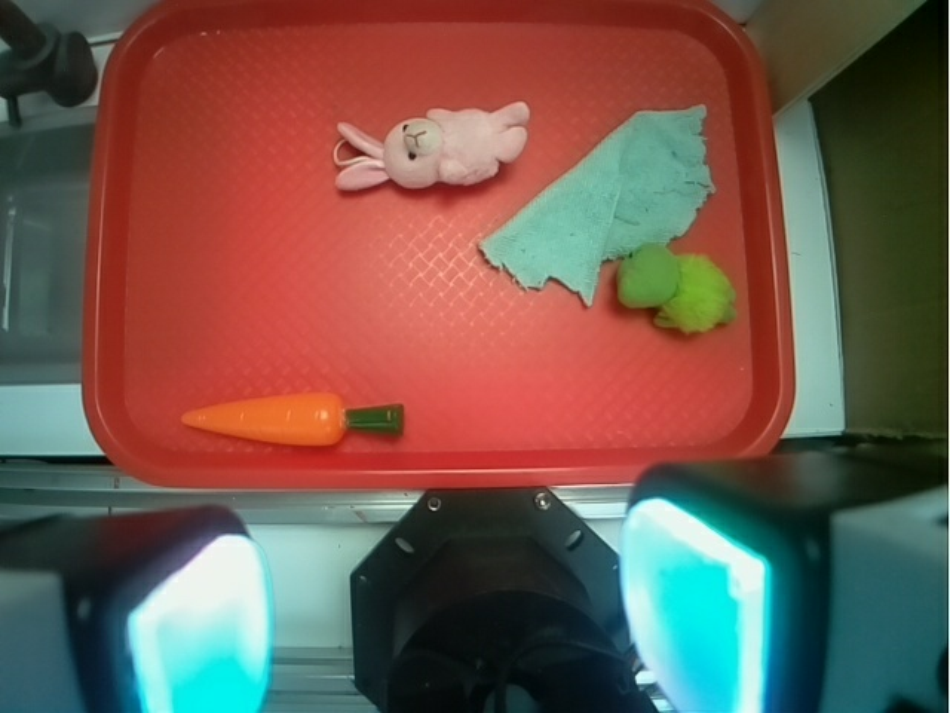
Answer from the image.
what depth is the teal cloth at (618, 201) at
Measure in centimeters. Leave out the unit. 29.1
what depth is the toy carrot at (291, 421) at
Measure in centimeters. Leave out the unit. 26.3
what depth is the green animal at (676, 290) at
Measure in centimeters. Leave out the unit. 26.1
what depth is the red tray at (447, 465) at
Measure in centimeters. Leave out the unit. 27.5
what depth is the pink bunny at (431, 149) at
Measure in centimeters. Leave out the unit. 26.1
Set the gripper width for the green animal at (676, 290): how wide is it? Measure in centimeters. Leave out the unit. 4.2
